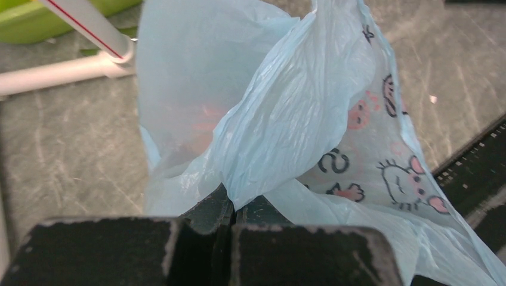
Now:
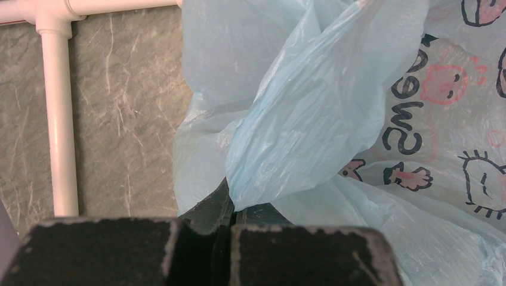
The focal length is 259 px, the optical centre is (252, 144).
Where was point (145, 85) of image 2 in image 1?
[82, 151]
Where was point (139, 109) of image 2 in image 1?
[79, 176]
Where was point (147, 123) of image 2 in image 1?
[90, 188]
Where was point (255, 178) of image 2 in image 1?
moved
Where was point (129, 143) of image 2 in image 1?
[71, 212]
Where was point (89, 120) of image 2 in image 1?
[22, 197]
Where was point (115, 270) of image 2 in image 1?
on the gripper
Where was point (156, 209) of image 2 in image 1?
hidden
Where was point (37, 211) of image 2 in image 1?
out of view
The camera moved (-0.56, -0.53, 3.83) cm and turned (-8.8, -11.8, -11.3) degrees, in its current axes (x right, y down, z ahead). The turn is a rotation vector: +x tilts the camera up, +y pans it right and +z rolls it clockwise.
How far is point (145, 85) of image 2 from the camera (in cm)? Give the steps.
Same point in image 1: (82, 151)
Lens distortion: small
With the camera's turn undone = (82, 151) rotated by (8.8, 11.8, 11.3) degrees = (153, 87)
Shift in x = 153 - 145 = 8 px, too small to triangulate
Depth ~ 31.0 cm
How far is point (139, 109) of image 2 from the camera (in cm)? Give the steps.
Same point in image 1: (79, 176)
Lens distortion: small
With the camera's turn undone = (79, 176) rotated by (8.8, 11.8, 11.3) degrees = (148, 109)
Shift in x = 148 - 139 = 9 px, too small to triangulate
Depth ~ 31.3 cm
